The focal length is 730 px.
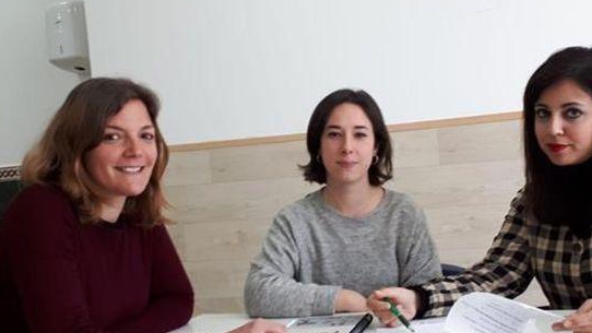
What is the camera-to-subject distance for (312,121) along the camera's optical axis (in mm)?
2115

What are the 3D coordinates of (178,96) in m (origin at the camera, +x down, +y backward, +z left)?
(-0.32, -3.41, 0.54)

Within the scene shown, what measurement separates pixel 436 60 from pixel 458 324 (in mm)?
1765

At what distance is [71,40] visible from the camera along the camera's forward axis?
3715mm

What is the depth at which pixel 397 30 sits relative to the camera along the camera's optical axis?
117 inches

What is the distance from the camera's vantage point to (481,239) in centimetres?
286

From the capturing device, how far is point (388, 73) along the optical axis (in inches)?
118

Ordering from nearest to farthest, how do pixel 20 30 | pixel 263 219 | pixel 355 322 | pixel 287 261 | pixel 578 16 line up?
1. pixel 355 322
2. pixel 287 261
3. pixel 578 16
4. pixel 263 219
5. pixel 20 30

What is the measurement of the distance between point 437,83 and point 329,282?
3.99 feet

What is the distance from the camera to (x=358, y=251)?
2.01m

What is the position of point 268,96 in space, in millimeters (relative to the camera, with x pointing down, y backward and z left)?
(-308, -3225, 120)

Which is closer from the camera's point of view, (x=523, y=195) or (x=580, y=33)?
(x=523, y=195)

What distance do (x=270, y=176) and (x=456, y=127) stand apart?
0.86 meters

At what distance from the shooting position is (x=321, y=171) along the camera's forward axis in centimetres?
217

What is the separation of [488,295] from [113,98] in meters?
0.89

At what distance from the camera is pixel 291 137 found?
3.17m

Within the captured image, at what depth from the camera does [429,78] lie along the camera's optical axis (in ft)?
9.59

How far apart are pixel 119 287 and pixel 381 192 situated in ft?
2.66

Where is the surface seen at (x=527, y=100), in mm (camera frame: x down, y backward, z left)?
(-151, -1630, -531)

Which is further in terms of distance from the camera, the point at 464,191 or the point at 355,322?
the point at 464,191

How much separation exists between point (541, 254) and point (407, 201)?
50 centimetres

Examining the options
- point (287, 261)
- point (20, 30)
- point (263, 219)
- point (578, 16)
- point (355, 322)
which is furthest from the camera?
point (20, 30)

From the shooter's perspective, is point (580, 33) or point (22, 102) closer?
point (580, 33)
